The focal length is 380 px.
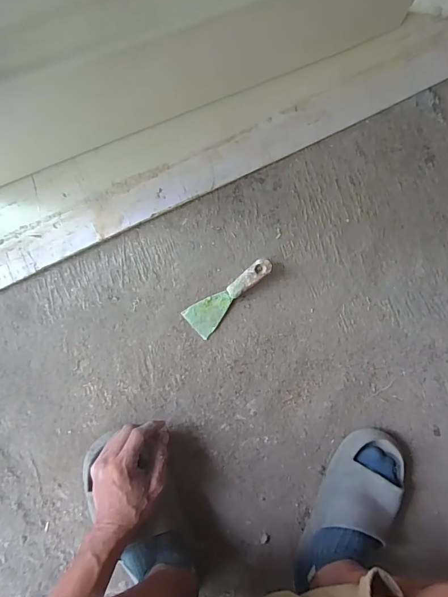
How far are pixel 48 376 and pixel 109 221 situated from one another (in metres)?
0.258

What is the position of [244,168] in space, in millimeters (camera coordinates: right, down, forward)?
(33, -215, 619)

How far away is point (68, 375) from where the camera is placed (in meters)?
0.595

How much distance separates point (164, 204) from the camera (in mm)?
601

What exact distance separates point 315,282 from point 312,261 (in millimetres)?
35

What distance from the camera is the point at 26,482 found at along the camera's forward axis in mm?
597

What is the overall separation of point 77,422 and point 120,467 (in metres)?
0.136

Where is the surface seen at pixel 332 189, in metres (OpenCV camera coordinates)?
(0.184, -0.185, 0.637)

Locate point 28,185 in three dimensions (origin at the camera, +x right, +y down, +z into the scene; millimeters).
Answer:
(-301, -174, 585)

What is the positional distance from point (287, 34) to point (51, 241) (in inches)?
19.70

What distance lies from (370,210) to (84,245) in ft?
1.554

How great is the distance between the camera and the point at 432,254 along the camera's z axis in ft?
2.134

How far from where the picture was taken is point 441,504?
0.660 meters

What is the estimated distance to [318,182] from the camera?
2.080 ft

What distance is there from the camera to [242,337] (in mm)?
619

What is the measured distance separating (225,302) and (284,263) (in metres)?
0.119

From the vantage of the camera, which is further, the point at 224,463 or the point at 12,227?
the point at 224,463

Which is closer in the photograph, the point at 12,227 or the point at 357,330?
the point at 12,227

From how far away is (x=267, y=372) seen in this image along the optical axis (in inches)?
24.92

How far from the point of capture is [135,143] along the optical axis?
61.6cm
